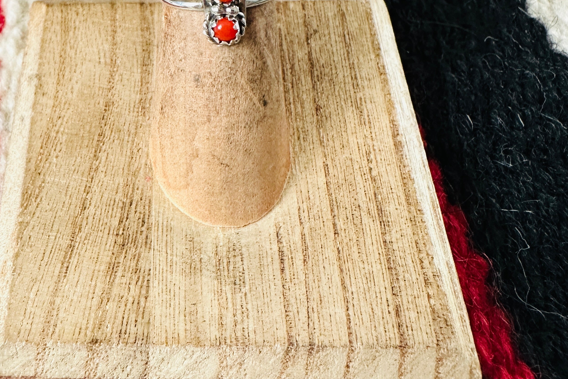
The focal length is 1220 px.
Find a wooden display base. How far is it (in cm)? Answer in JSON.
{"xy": [200, 278], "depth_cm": 22.5}
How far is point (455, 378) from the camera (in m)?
0.216
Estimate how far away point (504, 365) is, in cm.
24.0
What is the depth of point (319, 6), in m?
0.270
